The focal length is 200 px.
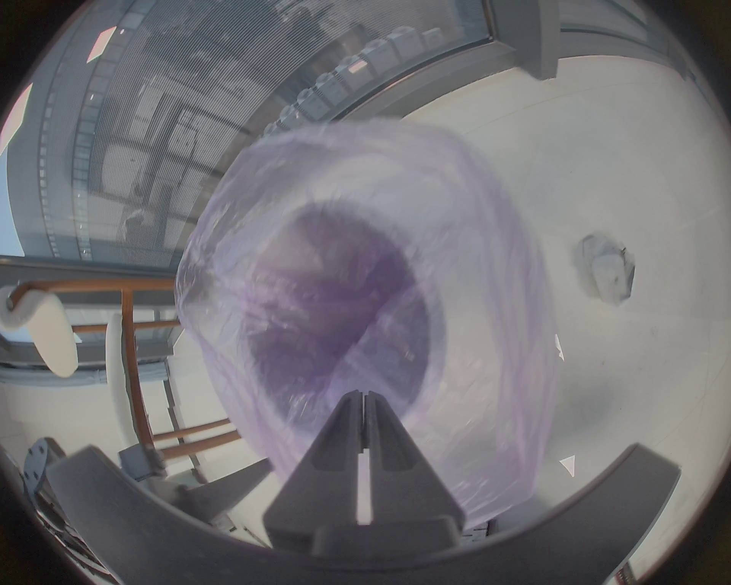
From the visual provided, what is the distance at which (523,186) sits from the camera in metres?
0.26

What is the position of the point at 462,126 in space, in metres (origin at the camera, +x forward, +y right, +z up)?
(0.301, 0.201, 0.342)

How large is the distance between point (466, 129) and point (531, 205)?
7.97 inches

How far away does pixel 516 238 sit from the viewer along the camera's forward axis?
0.27 metres

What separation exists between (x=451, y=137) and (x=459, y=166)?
0.07 m

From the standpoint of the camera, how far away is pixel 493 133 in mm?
272

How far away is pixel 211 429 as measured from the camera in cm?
52.0

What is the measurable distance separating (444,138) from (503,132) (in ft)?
0.40

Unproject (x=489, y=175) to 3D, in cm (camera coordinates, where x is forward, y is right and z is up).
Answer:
(28.5, 22.6, 21.3)

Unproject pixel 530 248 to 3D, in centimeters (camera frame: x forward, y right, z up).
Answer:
(25.7, 27.2, 7.4)

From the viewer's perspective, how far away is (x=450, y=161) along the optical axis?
31.9 centimetres

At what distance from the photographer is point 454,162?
1.034ft

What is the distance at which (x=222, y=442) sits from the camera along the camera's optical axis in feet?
1.04

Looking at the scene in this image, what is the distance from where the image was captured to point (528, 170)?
249 millimetres

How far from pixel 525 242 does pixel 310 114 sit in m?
0.56

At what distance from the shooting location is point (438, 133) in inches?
12.82
